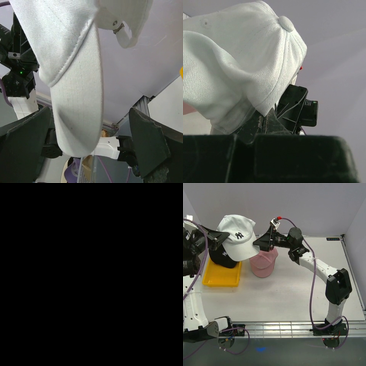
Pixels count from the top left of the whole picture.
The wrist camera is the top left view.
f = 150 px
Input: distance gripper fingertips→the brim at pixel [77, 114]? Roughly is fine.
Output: 0.03 metres
